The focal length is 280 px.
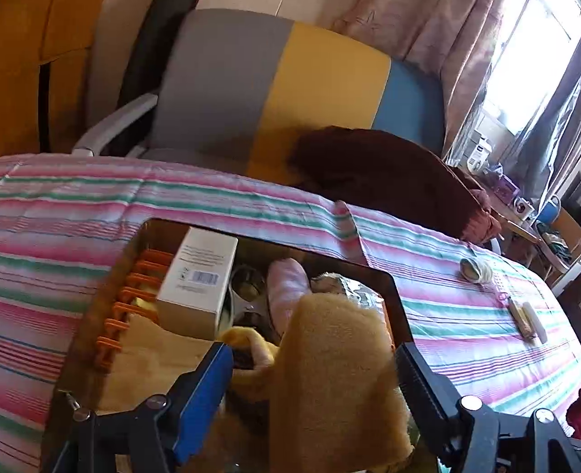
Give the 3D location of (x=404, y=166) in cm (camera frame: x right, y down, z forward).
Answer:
(31.8, -20.6, 73.4)

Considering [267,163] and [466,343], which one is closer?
[466,343]

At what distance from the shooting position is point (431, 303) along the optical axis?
371 mm

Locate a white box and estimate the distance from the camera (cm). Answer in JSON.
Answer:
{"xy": [199, 278], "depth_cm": 21.6}

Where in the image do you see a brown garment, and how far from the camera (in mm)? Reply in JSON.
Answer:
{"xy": [387, 171], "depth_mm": 759}

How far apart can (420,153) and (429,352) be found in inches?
23.47

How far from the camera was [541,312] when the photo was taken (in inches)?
19.71

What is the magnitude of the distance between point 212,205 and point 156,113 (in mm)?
691

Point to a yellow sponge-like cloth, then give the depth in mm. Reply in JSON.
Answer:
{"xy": [337, 385], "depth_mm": 105}

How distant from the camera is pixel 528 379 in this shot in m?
0.301

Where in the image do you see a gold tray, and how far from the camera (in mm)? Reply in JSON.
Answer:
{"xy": [392, 287], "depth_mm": 281}

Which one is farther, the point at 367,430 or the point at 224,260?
the point at 224,260

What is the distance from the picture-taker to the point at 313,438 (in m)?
0.094

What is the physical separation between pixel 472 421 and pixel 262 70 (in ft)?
3.214

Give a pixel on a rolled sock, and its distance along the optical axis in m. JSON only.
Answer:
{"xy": [478, 270], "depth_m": 0.442}

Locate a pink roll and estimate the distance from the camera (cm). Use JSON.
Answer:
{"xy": [287, 292], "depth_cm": 24.2}

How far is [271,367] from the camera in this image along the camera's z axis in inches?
6.31

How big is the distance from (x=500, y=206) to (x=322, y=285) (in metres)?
1.286

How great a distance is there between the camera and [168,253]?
0.266 metres

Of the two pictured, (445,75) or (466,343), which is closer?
(466,343)

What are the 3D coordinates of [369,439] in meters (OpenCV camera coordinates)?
(0.032, 0.084, 0.091)

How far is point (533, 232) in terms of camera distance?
1.088 metres

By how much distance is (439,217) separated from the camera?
2.277 ft
